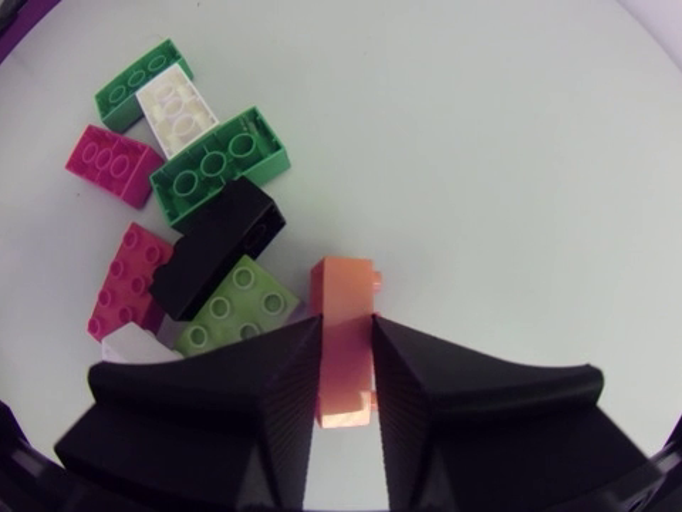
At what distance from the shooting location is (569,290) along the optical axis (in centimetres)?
14.6

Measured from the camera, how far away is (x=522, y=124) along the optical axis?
0.164 m

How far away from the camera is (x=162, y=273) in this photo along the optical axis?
0.119 meters

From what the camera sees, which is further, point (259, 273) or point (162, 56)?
point (162, 56)

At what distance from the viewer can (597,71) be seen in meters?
0.178

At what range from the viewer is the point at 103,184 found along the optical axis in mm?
135

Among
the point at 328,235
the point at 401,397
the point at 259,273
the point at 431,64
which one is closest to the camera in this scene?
the point at 401,397

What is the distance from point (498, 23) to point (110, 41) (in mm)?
331

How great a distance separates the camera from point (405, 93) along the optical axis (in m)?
0.167

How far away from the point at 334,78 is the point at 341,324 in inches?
5.35

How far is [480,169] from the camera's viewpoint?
15.8cm

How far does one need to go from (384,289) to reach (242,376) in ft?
0.307

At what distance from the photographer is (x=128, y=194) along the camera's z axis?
136 millimetres

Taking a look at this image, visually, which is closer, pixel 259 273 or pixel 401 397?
pixel 401 397

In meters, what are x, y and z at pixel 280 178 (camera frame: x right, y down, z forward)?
(-0.030, -0.038, 0.157)

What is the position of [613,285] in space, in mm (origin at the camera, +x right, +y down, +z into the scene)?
(165, 21, 146)

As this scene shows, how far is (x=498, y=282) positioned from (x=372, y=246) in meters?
0.065

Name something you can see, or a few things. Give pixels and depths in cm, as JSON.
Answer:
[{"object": "orange brick", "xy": [344, 334], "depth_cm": 13.9}, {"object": "black brick", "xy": [218, 245], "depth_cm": 12.0}, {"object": "lime brick", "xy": [236, 307], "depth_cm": 12.6}]
